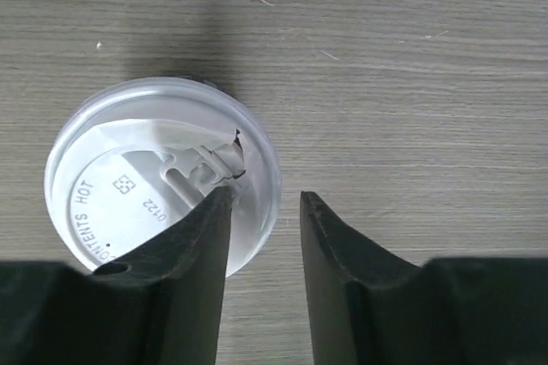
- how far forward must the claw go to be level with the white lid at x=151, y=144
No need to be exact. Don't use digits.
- Eight millimetres.
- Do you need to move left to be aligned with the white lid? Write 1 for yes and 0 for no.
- 1
